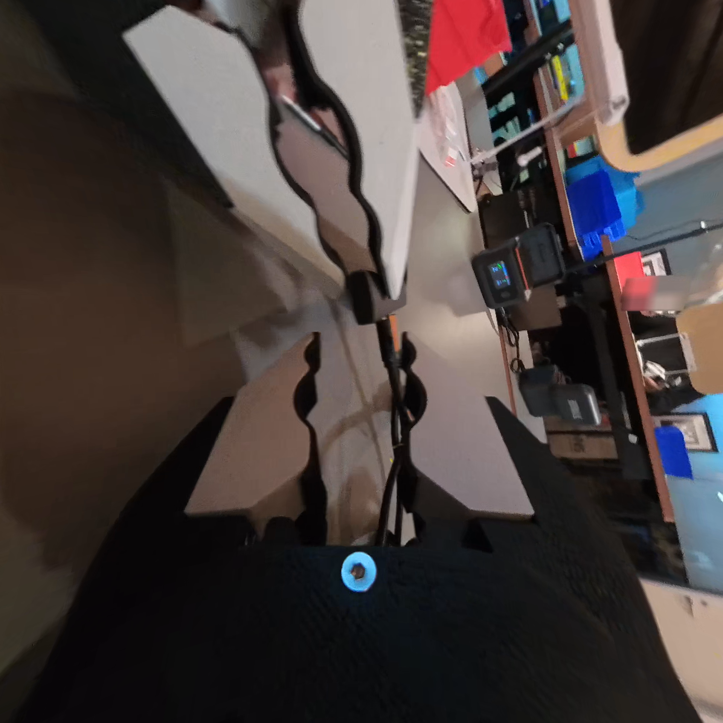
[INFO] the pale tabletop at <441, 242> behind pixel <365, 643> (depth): 29.3 cm
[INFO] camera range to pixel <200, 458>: 7.5 cm
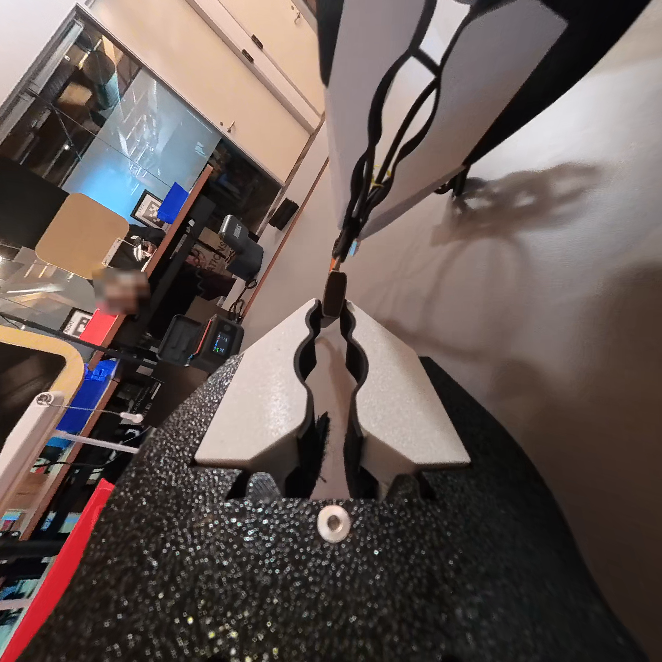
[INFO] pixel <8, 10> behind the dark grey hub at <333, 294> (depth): 227.0 cm
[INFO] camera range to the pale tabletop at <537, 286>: 14.2 cm
